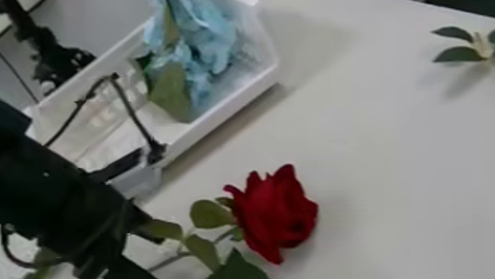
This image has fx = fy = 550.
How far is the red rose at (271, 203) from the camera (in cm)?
54.3
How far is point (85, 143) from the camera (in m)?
0.929
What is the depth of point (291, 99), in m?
0.717
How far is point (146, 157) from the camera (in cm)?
50.7
